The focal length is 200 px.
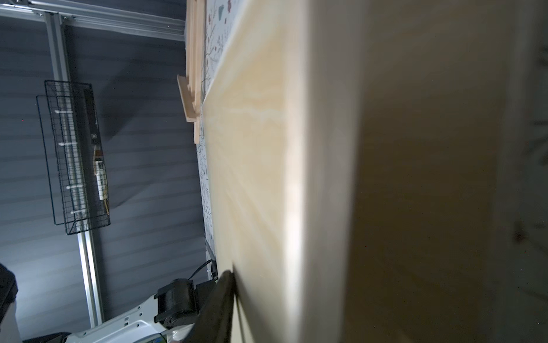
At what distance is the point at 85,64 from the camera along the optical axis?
587 mm

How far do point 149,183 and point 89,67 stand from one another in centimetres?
39.2

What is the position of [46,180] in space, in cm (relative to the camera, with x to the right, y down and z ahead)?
(-69.5, 2.7, 55.8)

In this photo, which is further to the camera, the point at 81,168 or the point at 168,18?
the point at 168,18

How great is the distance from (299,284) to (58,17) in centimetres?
92.7

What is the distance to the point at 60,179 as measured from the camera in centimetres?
56.7

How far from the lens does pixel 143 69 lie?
664mm

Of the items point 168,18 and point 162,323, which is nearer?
point 162,323

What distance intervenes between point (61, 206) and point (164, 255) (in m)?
0.35

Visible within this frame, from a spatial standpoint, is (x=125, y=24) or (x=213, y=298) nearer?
(x=213, y=298)

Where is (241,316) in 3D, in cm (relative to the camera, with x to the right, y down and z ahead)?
(-1.5, 6.1, 8.9)

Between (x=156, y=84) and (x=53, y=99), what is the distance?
0.961ft

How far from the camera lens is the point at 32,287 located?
556 mm

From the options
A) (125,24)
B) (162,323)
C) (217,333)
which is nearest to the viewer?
(217,333)

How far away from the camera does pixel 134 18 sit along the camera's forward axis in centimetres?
61.6

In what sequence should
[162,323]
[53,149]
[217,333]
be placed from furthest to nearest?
[53,149] > [162,323] > [217,333]

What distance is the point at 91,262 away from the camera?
0.62 meters

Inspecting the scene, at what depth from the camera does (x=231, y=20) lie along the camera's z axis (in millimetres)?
252

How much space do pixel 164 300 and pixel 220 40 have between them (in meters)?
0.51

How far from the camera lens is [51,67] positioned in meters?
0.55

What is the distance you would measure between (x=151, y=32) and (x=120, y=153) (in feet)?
1.33

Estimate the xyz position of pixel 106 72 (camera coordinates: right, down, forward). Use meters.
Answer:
(-0.555, -0.305, 0.613)

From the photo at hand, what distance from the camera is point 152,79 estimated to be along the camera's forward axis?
679 millimetres
